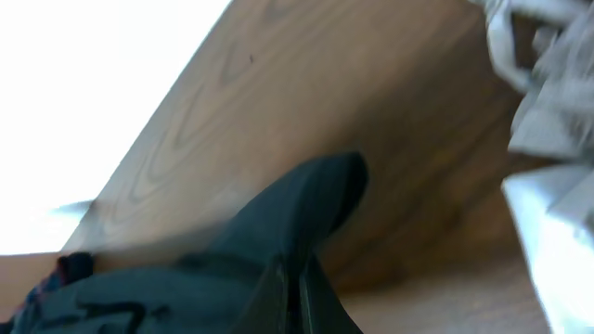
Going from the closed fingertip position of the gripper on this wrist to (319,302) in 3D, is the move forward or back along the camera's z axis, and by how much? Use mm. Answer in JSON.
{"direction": "back", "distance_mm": 32}

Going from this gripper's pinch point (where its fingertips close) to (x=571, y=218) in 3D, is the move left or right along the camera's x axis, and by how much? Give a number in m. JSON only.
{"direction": "right", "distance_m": 0.114}

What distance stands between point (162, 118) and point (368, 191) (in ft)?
1.299

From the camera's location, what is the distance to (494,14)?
6.17 inches

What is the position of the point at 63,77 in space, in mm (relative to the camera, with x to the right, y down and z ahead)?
(-326, -125, 421)

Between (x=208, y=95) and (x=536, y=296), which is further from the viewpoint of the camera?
(x=208, y=95)

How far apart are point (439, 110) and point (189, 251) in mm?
325

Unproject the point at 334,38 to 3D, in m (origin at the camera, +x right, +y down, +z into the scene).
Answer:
(0.033, -0.104, 0.245)

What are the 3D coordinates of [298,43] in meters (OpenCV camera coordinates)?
(0.004, -0.112, 0.276)

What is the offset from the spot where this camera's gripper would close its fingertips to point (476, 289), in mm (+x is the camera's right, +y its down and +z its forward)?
(96, 30, 62)

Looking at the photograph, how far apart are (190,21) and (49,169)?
1.495 ft

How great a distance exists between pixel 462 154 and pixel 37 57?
49.8 centimetres

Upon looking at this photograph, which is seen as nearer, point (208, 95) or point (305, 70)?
point (305, 70)

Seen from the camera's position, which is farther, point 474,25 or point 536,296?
point 474,25

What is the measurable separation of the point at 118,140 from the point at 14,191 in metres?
0.292

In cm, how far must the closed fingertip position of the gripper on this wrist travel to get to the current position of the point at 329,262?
13.7

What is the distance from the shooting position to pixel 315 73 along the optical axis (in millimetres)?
256

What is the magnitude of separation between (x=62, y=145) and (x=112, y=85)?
0.191 meters

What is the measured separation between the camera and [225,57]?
0.365 metres

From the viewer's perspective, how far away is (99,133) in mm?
539

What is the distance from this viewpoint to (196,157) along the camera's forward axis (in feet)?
1.277

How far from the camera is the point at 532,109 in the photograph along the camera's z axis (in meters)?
0.137

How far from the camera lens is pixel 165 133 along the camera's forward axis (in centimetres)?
47.0

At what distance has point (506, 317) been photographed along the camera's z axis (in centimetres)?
14.6

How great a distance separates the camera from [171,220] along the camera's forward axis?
423mm

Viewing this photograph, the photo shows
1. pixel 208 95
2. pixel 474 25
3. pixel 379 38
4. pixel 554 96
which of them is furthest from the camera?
pixel 208 95

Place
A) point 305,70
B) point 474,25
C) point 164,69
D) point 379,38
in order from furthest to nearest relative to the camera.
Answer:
point 164,69 → point 305,70 → point 379,38 → point 474,25
